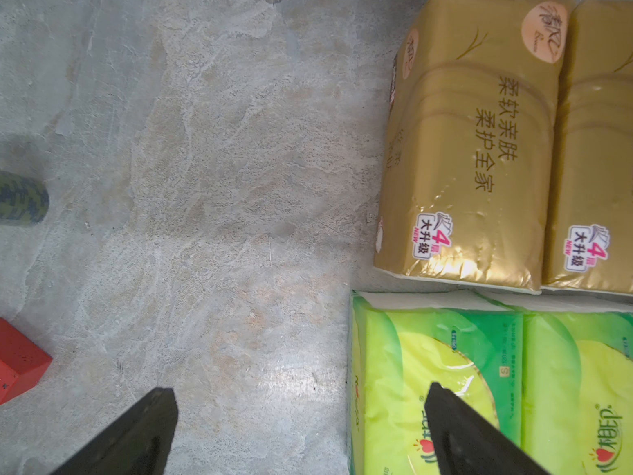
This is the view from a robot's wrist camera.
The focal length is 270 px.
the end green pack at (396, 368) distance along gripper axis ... 49 mm
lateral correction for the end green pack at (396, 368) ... right
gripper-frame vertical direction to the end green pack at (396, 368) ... down
